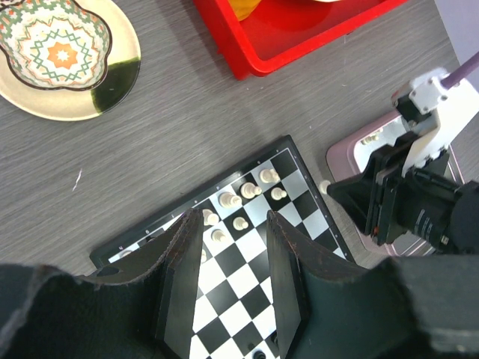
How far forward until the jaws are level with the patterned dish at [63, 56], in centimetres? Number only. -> 21.4
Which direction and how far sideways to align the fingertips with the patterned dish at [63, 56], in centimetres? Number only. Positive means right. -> -17.9
